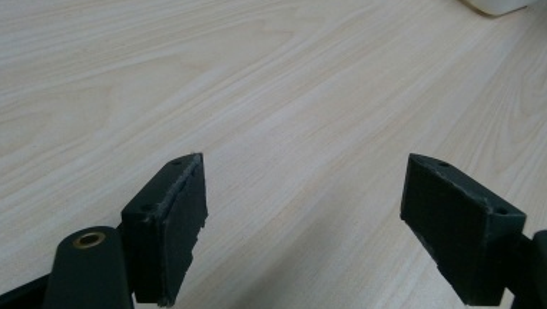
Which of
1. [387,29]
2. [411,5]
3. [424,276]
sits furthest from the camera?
[411,5]

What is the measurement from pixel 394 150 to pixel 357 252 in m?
0.073

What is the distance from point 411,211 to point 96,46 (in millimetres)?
188

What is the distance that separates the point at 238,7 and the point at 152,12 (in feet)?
0.205

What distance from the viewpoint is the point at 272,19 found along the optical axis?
0.778ft

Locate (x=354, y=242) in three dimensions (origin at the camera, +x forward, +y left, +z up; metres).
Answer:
(0.147, -0.038, -0.042)

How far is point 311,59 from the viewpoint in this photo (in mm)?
219

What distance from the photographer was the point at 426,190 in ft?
0.293

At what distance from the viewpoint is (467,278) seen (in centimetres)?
7.2

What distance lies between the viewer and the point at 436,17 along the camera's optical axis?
0.989 ft

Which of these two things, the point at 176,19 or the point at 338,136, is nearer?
the point at 338,136

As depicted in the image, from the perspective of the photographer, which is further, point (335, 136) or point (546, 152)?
point (546, 152)

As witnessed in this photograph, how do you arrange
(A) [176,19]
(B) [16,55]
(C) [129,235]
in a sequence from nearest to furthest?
(C) [129,235] → (B) [16,55] → (A) [176,19]

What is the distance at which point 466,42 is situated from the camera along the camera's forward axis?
288mm

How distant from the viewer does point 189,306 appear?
11.8cm

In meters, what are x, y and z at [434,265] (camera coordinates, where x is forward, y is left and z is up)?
(0.149, -0.078, -0.054)

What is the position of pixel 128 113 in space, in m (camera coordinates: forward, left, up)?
(0.160, 0.075, 0.021)

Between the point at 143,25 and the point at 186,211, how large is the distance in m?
0.167

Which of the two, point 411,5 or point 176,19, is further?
point 411,5

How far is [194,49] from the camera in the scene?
199 millimetres

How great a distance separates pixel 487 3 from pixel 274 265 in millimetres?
359

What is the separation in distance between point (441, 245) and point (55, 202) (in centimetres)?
14.3

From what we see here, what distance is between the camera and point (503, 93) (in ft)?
0.823
